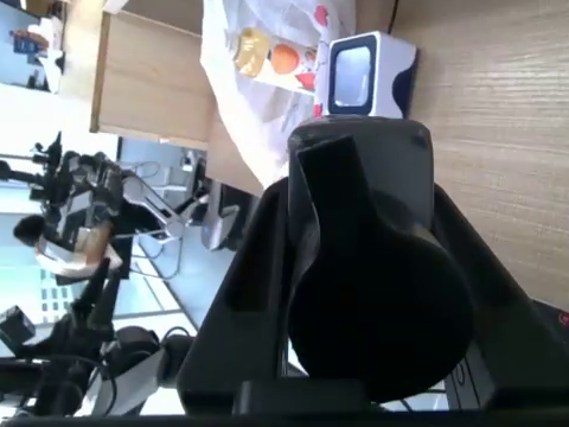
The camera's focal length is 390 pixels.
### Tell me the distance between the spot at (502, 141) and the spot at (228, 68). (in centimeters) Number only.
43.7

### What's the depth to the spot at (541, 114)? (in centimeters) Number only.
33.2

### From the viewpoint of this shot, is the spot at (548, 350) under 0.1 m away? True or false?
true

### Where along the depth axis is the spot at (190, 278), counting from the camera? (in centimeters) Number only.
319.0

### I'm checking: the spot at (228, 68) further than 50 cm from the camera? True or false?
true

